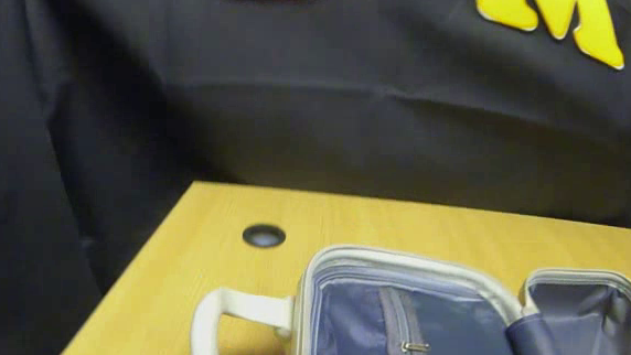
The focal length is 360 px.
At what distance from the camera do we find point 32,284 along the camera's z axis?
1.280ft

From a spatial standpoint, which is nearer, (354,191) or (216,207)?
(216,207)

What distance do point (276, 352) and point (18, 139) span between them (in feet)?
1.525

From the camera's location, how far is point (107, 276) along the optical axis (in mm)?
516

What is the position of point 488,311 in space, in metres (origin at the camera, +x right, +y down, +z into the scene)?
(0.162, 0.122, 0.264)

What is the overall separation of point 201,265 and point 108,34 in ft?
1.319

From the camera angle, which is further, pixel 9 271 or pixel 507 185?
pixel 507 185

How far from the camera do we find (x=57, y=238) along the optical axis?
0.428m

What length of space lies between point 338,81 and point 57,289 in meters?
0.577

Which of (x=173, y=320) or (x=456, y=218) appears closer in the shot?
(x=173, y=320)

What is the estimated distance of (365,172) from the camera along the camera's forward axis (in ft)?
1.771

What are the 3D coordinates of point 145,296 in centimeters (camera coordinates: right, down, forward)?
(-14.7, 11.9, 26.6)

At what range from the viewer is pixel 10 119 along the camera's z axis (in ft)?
1.139

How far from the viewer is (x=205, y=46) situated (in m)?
0.453

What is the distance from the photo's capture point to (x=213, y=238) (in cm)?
37.5

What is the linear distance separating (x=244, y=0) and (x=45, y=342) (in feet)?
2.323

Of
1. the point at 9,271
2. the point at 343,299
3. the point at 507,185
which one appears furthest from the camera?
the point at 507,185

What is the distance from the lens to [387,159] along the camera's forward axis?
53.0 cm

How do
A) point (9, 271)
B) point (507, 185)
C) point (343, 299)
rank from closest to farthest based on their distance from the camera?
point (343, 299)
point (9, 271)
point (507, 185)

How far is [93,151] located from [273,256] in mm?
350

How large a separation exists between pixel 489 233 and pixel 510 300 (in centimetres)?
25.0

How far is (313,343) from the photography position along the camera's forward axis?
0.605 ft

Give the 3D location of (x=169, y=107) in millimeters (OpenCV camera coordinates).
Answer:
(-212, -125, 485)
